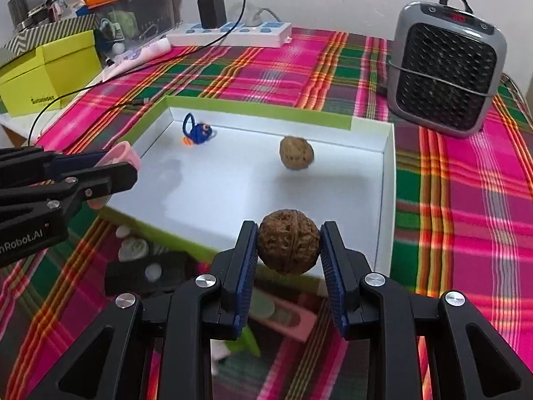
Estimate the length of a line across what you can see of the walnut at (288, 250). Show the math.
Physical span ≈ 2.8 cm
Edges: (288, 209), (288, 273)
Span in pixels = 273 − 209 = 64 px
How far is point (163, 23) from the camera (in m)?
0.57
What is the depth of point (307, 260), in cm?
10.6
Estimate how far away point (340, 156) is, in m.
0.24
